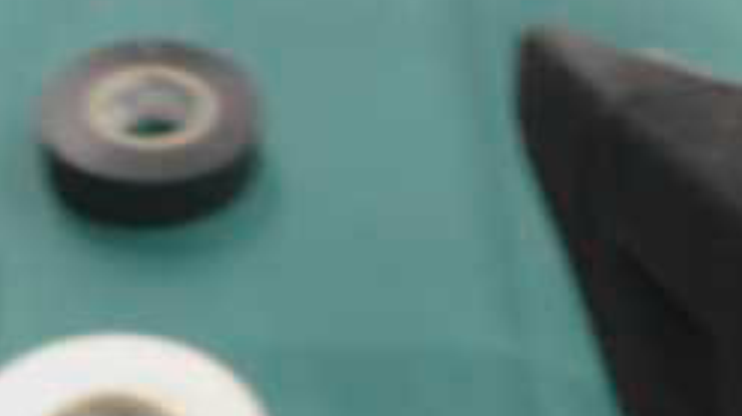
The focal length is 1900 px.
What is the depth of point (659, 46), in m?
0.630
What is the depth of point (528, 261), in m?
0.546
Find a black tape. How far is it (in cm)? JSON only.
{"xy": [151, 127], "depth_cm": 58.2}
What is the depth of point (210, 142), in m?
0.558
